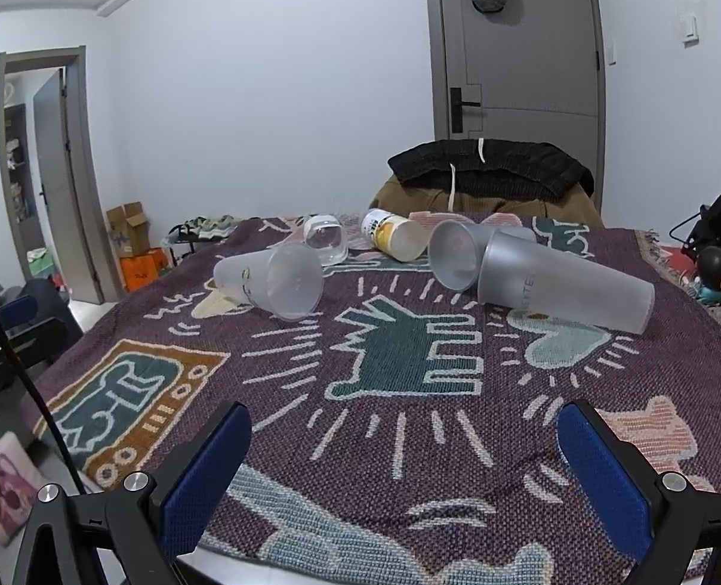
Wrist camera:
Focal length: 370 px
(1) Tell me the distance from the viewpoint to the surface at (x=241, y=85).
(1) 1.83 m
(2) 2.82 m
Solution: (1) 1.83 m
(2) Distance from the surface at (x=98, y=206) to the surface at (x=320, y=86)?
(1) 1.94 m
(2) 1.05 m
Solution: (1) 1.94 m
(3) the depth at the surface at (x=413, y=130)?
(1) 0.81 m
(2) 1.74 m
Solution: (2) 1.74 m
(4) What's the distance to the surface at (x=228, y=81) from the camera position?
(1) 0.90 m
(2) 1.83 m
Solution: (2) 1.83 m
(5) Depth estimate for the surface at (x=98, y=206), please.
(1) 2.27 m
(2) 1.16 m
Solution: (1) 2.27 m
